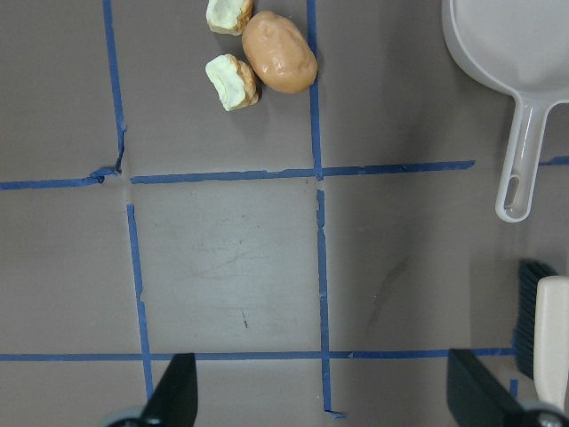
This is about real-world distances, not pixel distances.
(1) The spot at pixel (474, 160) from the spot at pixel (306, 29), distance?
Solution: 10 in
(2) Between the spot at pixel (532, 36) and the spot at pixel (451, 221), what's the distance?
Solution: 9 in
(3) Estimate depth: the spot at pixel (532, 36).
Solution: 18 in
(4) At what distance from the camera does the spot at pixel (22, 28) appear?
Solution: 19 in
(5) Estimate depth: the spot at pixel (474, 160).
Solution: 19 in
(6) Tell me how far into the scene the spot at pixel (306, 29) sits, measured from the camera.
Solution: 19 in
